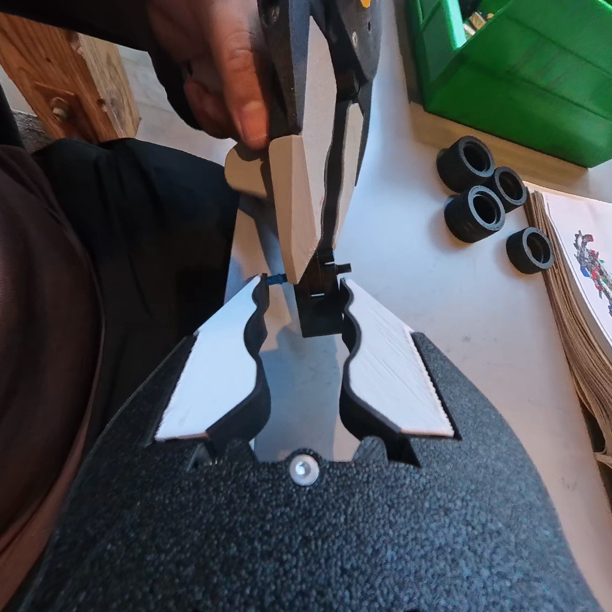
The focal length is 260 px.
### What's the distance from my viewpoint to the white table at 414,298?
Somewhere near 19.5 cm.

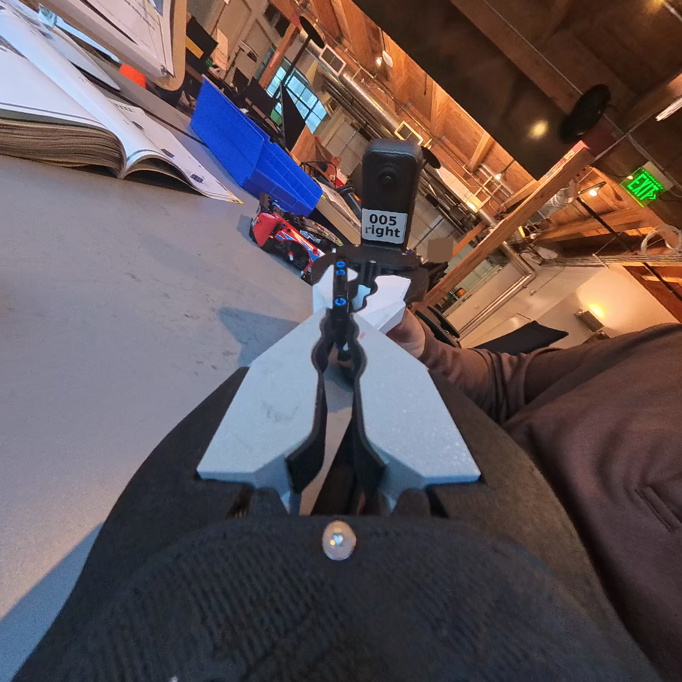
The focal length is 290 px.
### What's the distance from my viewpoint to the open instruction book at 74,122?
Somewhere near 20.9 cm.

